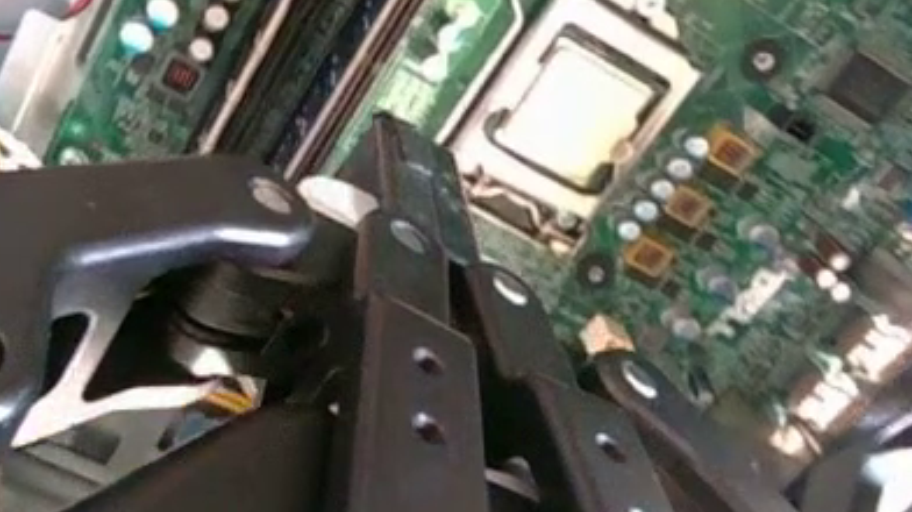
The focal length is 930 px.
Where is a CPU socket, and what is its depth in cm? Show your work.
Location: (564, 110)
Edge pixels: (484, 214), (638, 15)
Size in the image = √((638 - 484)² + (214 - 15)²) = 252 px
True size ≈ 6.8 cm
Depth = focal length · true size / size in the image = 930 · 6.8 / 252 = 25.1 cm
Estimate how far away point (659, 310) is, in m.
0.28
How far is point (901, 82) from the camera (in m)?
0.25
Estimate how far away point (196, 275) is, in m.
0.11
